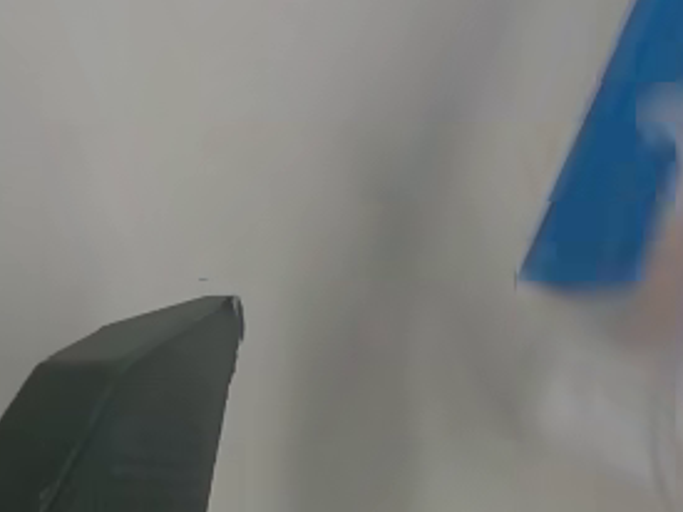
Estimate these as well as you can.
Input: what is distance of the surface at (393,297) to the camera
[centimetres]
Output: Approximately 14.4 centimetres.
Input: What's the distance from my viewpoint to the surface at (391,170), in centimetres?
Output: Approximately 14.8 centimetres.
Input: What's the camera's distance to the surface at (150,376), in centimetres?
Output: Approximately 8.2 centimetres.
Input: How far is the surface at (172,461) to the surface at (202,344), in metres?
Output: Approximately 0.014 metres.
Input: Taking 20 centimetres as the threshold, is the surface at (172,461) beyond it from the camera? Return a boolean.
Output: False
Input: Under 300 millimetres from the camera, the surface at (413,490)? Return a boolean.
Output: True
